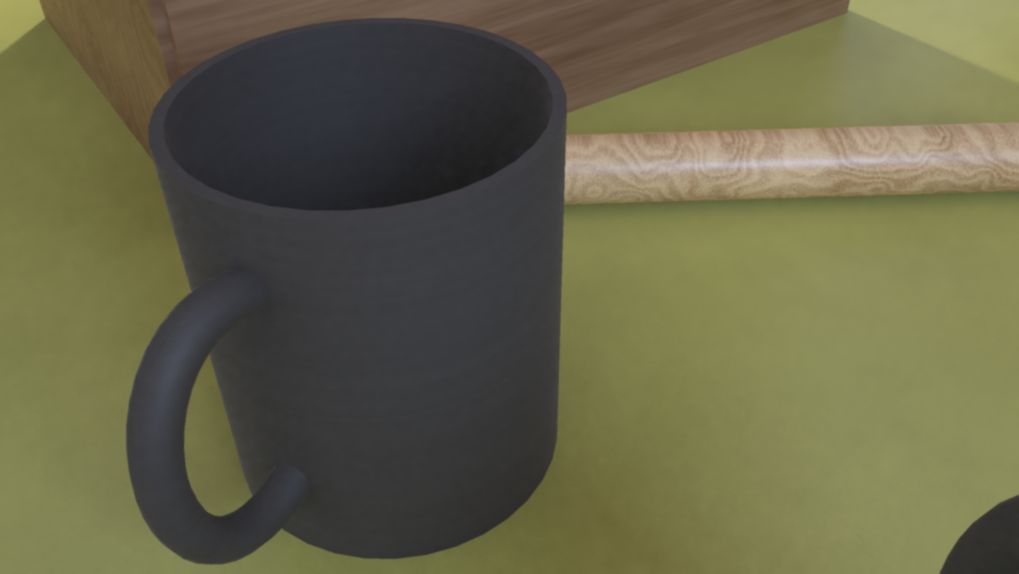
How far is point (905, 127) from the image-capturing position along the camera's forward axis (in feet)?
1.114

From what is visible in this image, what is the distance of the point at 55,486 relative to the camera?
250 mm

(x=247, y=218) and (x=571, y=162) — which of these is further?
(x=571, y=162)

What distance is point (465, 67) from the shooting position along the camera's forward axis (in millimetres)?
235

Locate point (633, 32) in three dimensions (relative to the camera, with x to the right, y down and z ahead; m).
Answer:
(0.052, -0.107, 0.400)

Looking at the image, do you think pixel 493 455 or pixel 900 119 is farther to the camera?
pixel 900 119

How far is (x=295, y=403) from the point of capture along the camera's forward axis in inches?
7.89

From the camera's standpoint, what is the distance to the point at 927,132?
33.7 centimetres

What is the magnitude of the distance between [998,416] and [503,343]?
0.154 m

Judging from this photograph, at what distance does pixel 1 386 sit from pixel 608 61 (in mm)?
258

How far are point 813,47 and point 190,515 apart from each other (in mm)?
372

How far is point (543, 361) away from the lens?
22.2cm

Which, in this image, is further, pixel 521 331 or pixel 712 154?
pixel 712 154

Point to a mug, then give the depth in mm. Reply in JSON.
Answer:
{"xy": [362, 310], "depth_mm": 181}

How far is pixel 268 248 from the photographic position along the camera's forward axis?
0.174m

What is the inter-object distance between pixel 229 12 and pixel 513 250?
0.158 m

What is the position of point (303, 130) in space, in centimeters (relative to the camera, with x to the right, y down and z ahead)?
(-5.3, -4.0, 24.5)

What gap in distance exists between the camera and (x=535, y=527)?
23.8 cm
